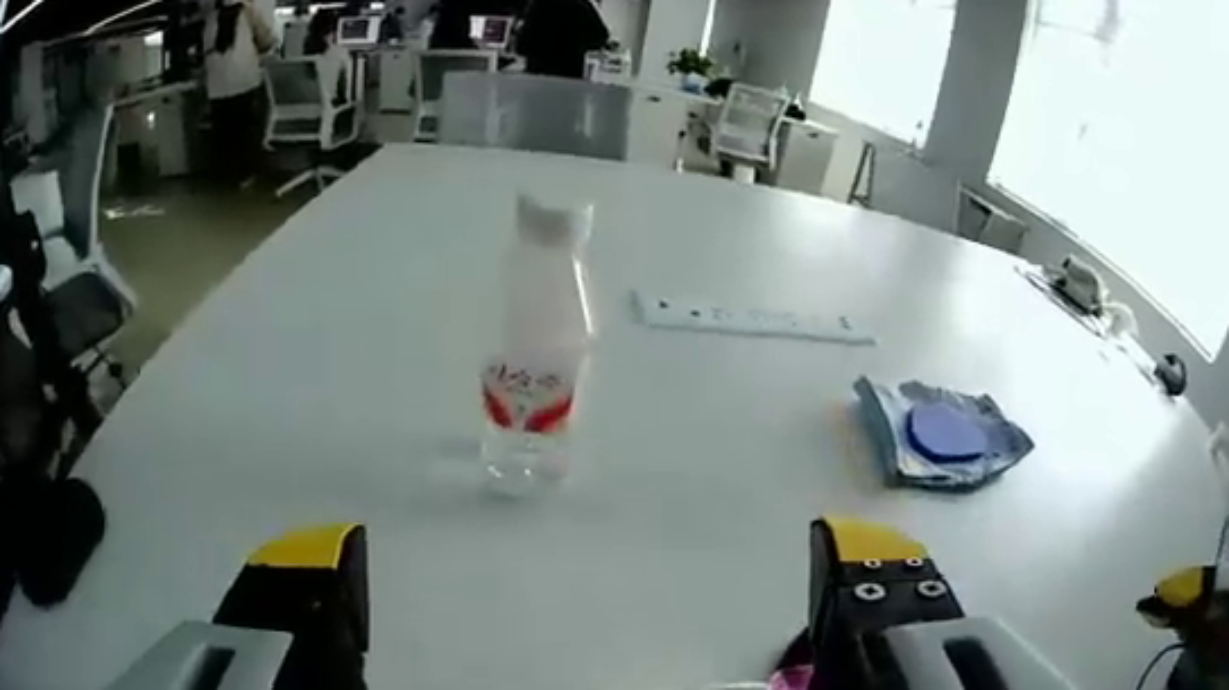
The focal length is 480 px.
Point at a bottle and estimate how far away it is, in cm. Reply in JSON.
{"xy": [533, 378], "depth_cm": 21.5}
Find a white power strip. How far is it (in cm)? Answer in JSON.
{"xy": [657, 311], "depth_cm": 47.1}
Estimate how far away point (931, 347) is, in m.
0.50
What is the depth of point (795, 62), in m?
4.07
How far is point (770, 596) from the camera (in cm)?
22.8
